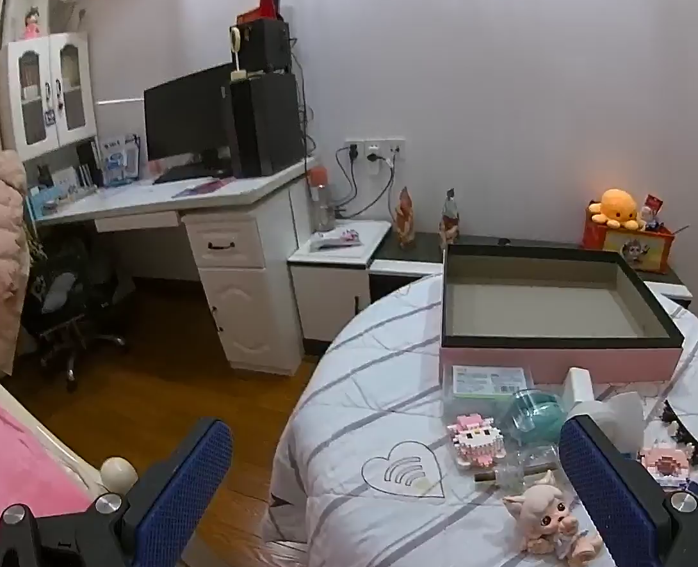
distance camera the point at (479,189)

147 cm

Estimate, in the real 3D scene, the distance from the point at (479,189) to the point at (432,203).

20 cm

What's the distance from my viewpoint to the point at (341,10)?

129 cm

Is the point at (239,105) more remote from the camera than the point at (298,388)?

no

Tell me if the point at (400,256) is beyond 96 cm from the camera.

yes

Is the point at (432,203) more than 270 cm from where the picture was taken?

no

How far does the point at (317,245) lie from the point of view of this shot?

149 cm

